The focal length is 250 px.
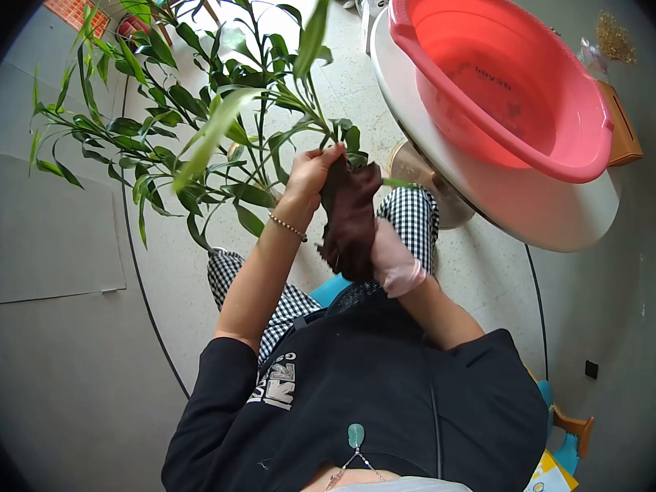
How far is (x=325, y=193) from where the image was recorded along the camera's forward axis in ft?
1.15

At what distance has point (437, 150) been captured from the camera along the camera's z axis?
31.1 cm

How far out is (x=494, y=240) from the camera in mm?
1003

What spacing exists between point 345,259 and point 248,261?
0.13m

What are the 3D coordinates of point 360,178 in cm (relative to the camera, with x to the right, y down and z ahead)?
(4.8, -10.1, 36.3)

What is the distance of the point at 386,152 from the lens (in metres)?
1.08

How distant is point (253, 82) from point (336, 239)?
16.54 inches

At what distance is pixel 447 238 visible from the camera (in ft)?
3.38

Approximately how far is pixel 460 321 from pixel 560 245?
0.24m

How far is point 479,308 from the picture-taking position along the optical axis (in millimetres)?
995

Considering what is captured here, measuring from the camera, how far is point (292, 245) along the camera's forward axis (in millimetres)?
332

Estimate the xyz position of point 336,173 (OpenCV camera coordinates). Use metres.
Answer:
(0.012, -0.103, 0.347)

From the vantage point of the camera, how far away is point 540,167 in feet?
0.52

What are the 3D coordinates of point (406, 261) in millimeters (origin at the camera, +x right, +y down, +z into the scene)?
(100, 20, 310)

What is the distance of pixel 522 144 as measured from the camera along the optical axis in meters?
0.16

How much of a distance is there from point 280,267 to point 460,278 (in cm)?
96.2

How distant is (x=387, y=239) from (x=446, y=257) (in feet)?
2.76
